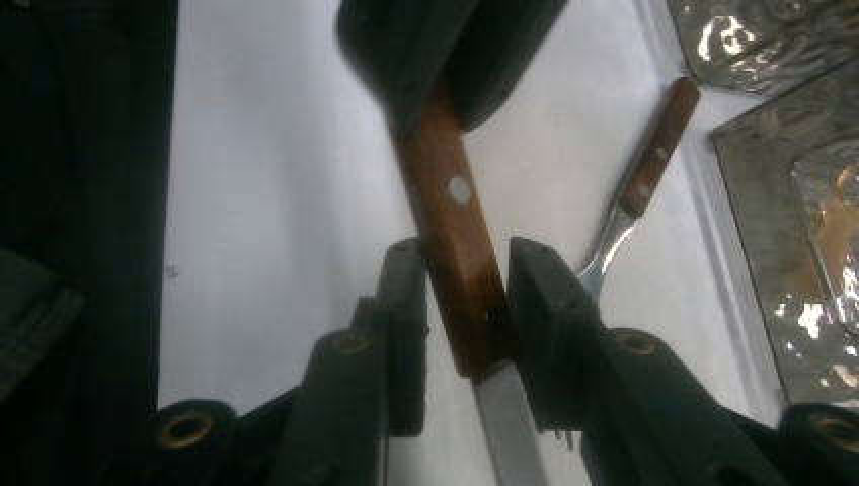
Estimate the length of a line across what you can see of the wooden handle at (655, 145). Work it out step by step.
Physical size: about 1.5 cm
Edges: (642, 139), (671, 153)
Apparent size = sqrt((671 - 642)^2 + (153 - 139)^2) = 32 px
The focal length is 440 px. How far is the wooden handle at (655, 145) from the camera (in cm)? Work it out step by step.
Depth = focal length * physical size / apparent size = 440 * 1.5 / 32 = 20.6 cm
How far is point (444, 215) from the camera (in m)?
0.07
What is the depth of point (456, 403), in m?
0.14
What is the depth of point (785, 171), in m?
0.20
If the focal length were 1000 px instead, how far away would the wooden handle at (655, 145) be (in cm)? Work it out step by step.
Depth = focal length * physical size / apparent size = 1000 * 1.5 / 32 = 46.9 cm
